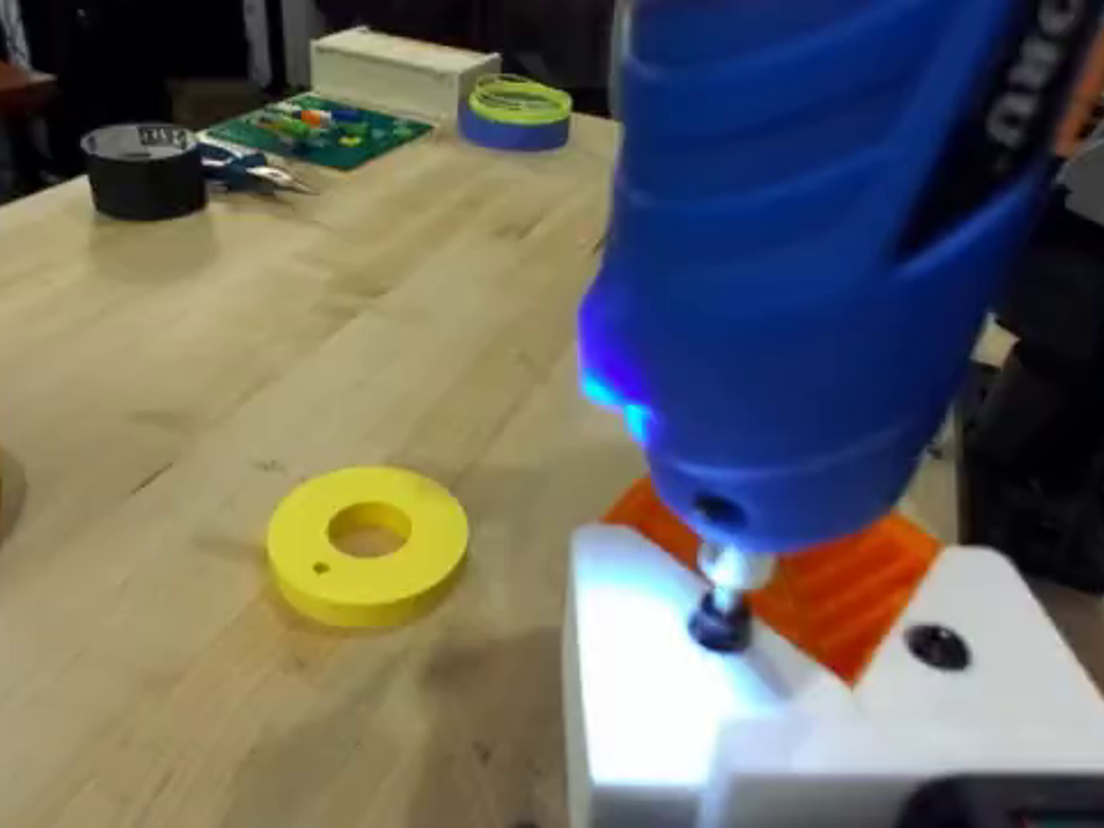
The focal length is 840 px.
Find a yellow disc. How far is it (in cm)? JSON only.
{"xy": [348, 589], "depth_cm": 34.6}
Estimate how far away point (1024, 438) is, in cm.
43.4
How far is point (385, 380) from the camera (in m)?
0.499
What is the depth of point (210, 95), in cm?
230.9
